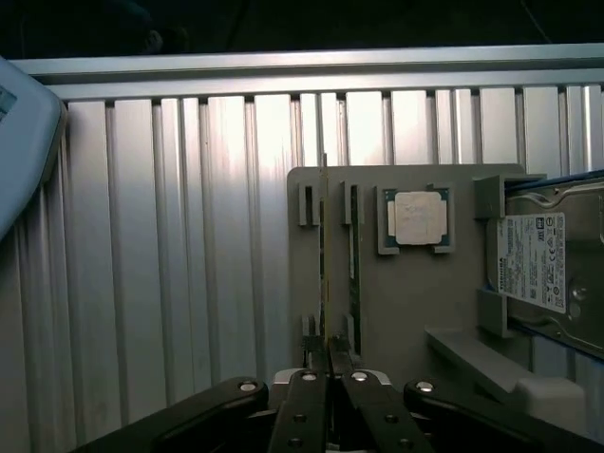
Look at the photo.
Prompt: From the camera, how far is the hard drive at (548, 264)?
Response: 9.4 inches.

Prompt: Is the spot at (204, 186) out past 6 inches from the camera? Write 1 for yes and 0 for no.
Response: 1

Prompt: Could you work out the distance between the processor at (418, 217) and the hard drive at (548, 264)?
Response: 3.8 inches.

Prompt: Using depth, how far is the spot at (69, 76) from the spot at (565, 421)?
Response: 16.7 inches.

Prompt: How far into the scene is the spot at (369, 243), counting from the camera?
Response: 12.5 inches.

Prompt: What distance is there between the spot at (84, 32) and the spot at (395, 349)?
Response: 48.3 inches.

